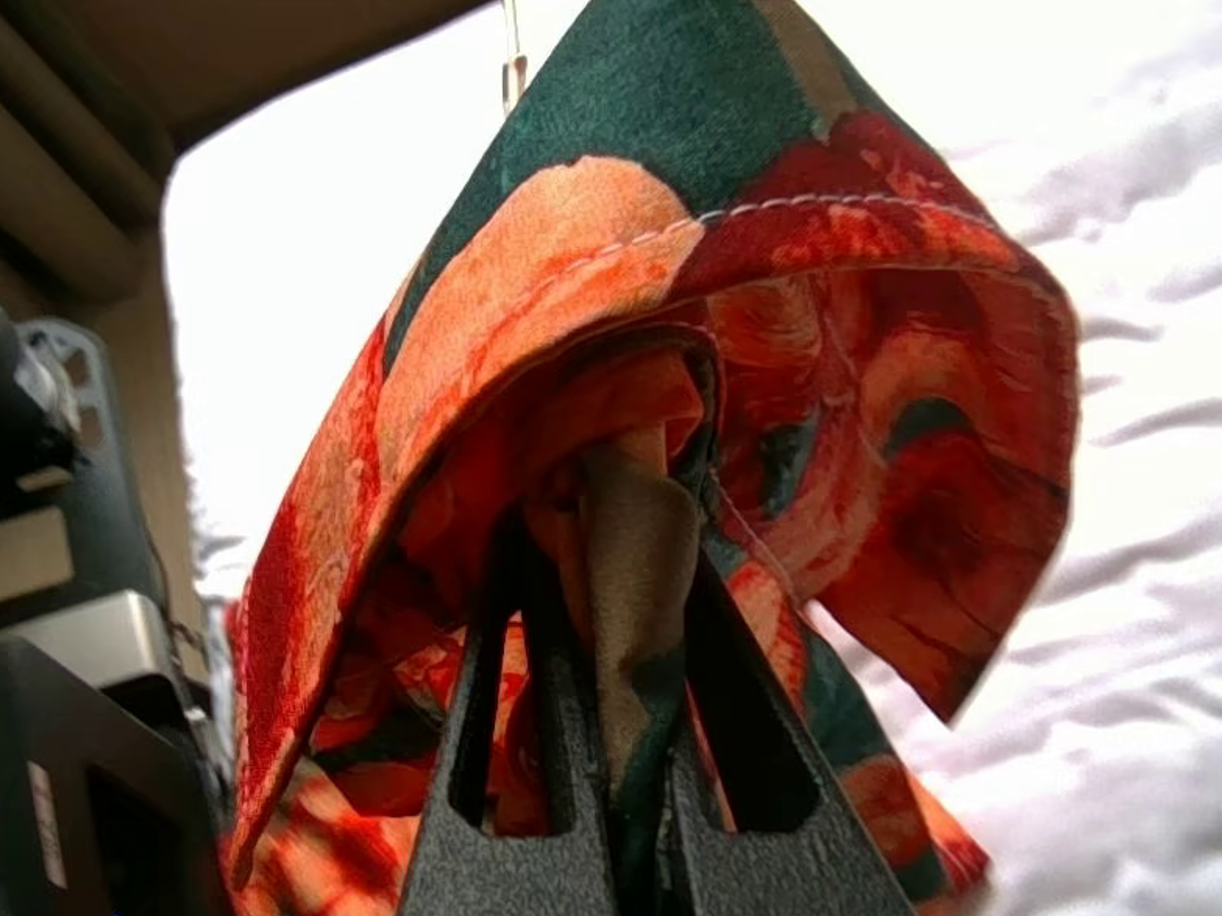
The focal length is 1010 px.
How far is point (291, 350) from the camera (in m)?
0.656
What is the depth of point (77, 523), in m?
0.626
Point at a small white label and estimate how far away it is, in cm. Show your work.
Pixel: (39, 774)
Endpoints: (36, 764), (58, 888)
Size in pixels = √((58 - 36)² + (888 - 764)²) = 126 px
Actual size ≈ 4.1 cm
Depth = focal length · actual size / size in pixels = 1010 · 4.1 / 126 = 32.9 cm
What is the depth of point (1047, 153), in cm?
57.9
